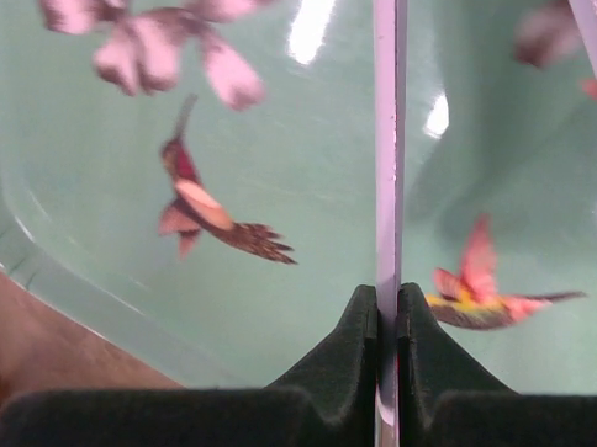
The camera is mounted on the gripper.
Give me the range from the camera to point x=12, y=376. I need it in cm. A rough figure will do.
46
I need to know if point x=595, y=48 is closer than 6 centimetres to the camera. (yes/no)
No
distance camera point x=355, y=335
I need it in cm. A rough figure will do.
10
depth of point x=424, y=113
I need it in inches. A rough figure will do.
5
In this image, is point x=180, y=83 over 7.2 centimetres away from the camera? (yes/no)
Yes
